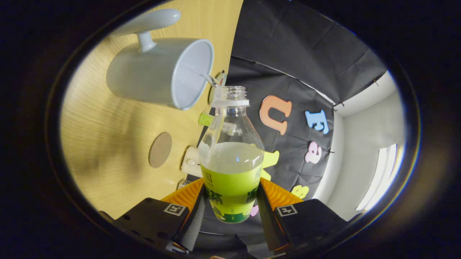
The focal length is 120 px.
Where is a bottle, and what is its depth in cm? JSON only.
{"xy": [231, 148], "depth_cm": 8.8}
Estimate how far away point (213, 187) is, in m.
0.09
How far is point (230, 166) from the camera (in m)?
0.09
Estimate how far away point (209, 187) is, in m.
0.10
